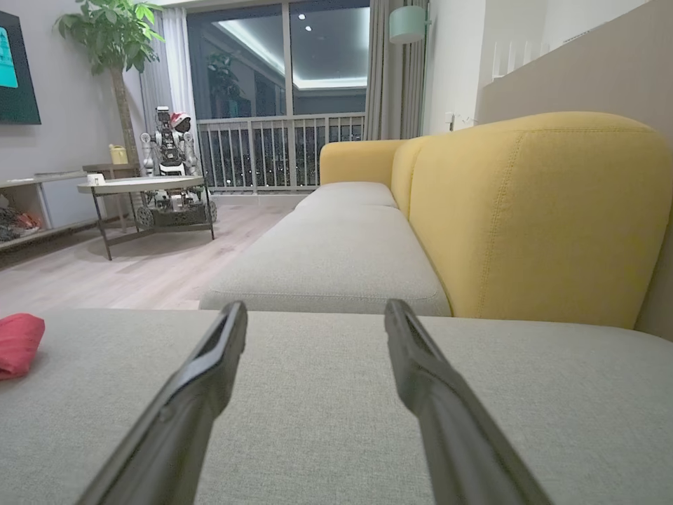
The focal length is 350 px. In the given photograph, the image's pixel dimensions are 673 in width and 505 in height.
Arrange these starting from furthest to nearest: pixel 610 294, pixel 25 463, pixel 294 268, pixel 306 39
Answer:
pixel 306 39
pixel 294 268
pixel 610 294
pixel 25 463

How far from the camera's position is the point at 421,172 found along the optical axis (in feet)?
4.228

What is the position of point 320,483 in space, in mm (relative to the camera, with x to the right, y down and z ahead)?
(-12, 174, 260)

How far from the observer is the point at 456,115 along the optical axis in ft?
6.387

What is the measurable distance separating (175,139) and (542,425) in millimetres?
2878

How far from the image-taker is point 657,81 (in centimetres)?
61.0

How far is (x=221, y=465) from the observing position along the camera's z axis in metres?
0.270

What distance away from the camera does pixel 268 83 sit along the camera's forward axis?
3.416 metres

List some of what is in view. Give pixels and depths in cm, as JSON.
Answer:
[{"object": "potted plant", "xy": [111, 35], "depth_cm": 252.6}, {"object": "low table", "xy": [141, 186], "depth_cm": 191.8}]

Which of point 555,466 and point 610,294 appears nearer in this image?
point 555,466

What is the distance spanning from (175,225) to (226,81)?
5.700 ft

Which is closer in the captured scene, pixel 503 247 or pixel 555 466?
pixel 555 466

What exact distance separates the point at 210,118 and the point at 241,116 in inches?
13.67

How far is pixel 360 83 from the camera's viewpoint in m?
3.320

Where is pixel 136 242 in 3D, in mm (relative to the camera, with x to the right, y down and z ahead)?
(-1395, -71, 2316)

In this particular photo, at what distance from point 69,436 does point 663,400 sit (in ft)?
1.893

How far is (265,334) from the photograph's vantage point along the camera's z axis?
46.2cm

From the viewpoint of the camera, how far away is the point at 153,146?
2.575 meters
